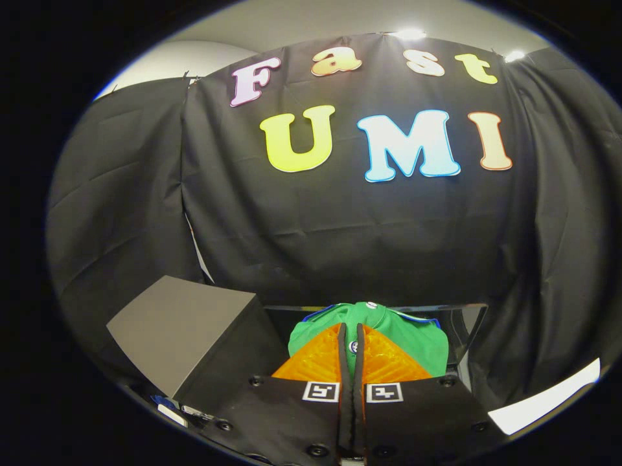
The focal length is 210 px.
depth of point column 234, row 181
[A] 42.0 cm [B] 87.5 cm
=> B
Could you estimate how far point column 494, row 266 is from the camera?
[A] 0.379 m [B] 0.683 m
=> B
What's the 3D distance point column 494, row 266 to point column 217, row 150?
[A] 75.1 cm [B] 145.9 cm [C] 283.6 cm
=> B
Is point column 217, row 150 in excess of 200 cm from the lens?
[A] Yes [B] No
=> B
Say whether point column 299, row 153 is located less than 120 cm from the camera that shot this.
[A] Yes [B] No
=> A
